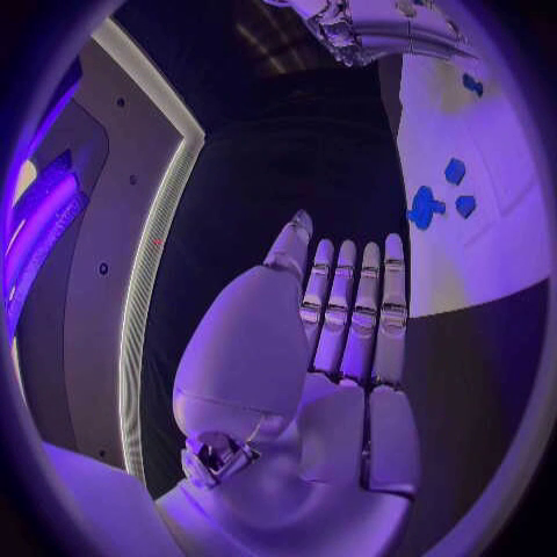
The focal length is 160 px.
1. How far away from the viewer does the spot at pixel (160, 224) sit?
The distance between the lens and the spot at pixel (160, 224) is 111.4 centimeters.
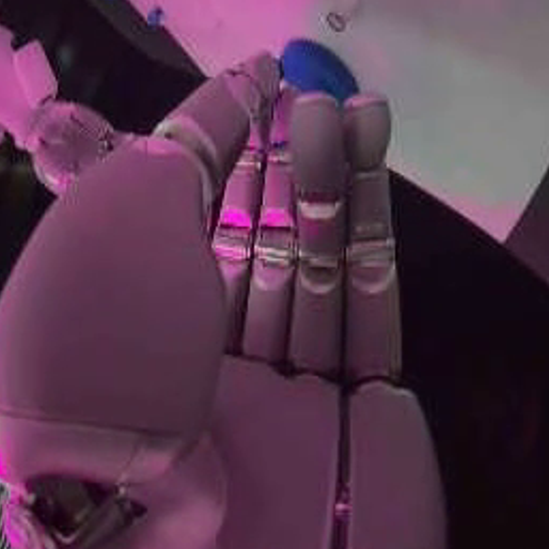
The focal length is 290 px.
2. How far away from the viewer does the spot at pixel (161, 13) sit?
The distance between the lens and the spot at pixel (161, 13) is 21.2 centimeters.
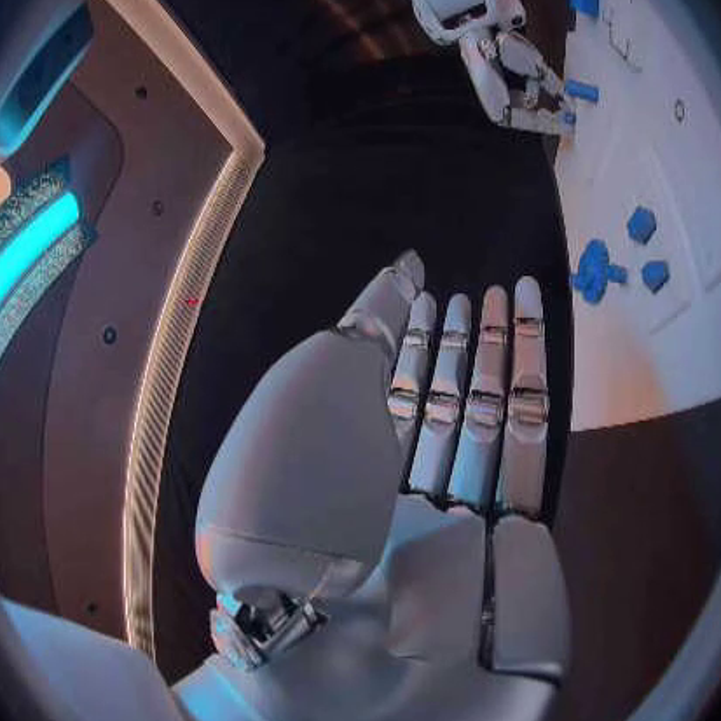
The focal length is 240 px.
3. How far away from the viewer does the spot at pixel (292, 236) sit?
The distance between the lens and the spot at pixel (292, 236) is 93.6 centimeters.
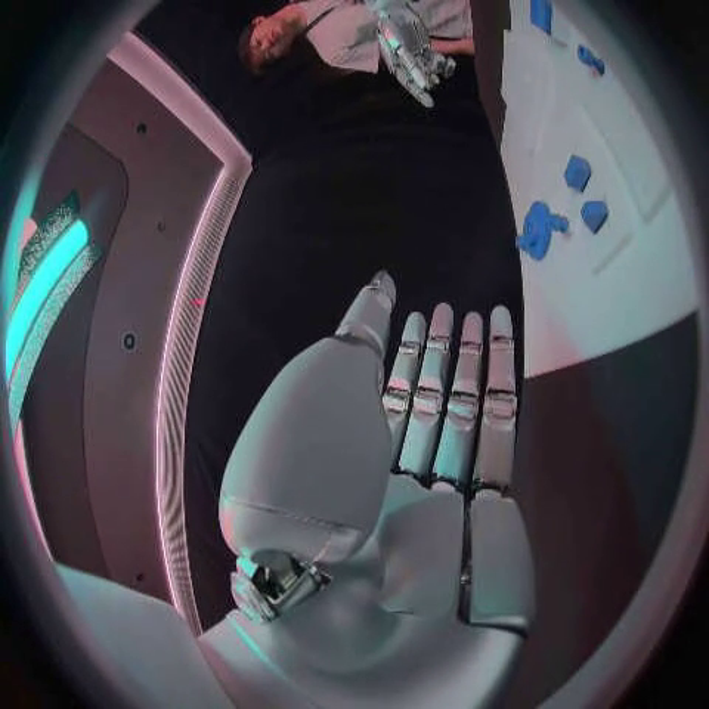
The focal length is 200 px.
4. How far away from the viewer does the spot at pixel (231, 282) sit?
The distance between the lens and the spot at pixel (231, 282) is 98.4 centimeters.
